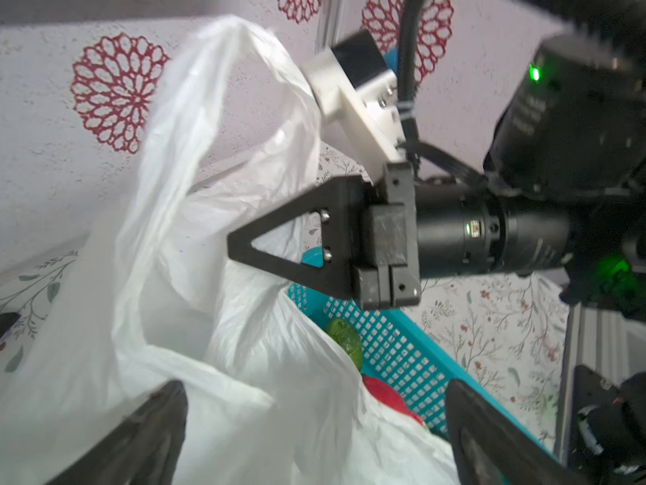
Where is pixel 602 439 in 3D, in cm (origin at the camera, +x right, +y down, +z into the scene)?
(35.9, 23.6, 34.8)

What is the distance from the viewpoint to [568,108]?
109 mm

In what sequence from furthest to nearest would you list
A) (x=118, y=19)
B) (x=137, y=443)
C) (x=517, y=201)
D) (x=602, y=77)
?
(x=118, y=19) > (x=517, y=201) > (x=602, y=77) > (x=137, y=443)

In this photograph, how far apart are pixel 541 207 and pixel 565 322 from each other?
506mm

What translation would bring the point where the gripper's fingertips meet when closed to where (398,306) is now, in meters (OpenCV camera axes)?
(0.035, -0.022, 0.033)

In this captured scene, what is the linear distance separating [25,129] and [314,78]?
0.439m

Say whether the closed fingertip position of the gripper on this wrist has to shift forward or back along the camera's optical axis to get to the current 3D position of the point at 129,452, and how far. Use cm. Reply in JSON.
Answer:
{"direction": "back", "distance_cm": 2.8}

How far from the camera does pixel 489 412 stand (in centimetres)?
7.2

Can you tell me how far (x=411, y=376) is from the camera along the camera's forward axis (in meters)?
0.359

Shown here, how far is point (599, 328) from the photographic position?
1.613 feet

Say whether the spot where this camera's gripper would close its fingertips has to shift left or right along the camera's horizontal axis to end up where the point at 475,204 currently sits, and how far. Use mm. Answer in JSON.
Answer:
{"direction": "right", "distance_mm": 79}

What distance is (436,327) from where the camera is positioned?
0.436 metres

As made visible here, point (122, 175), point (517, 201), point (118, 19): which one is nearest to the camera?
point (517, 201)

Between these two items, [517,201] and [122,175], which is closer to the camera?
[517,201]

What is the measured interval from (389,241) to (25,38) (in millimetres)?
480

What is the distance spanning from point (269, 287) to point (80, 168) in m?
0.446

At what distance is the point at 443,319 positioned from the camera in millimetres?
447

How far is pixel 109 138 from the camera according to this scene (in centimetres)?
43.2

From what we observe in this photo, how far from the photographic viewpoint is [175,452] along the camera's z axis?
8.7cm

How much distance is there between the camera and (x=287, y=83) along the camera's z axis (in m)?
0.148

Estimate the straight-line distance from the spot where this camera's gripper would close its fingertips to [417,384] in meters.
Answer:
0.312

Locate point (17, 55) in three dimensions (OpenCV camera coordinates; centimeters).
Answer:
(-36.0, -20.7, 31.7)

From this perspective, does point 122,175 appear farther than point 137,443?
Yes

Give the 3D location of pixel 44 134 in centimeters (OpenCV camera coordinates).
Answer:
(-38.2, -14.0, 37.1)

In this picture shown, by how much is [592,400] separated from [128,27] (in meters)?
0.828

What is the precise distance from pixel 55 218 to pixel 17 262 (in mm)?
82

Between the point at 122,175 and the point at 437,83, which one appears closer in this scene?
the point at 122,175
